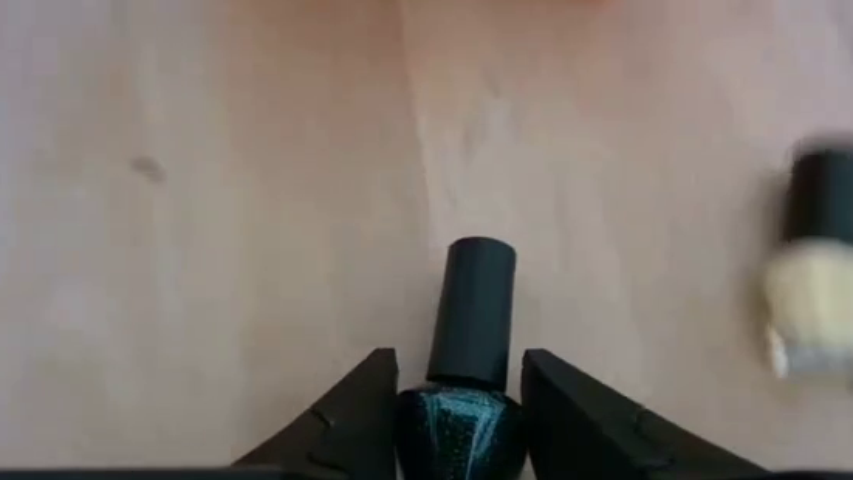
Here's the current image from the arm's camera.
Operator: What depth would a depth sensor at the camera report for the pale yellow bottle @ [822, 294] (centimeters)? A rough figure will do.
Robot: 11
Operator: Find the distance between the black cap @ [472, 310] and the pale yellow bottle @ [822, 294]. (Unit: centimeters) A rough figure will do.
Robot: 8
